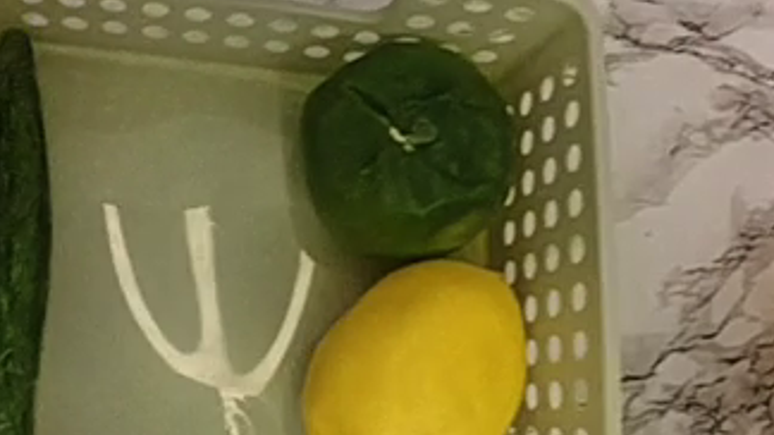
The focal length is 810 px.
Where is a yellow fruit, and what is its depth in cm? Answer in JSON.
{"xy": [416, 376], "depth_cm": 23.1}
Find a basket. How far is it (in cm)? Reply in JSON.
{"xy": [182, 17], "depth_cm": 25.4}
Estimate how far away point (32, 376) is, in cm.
21.8
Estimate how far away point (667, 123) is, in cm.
36.4
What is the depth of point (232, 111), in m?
0.28
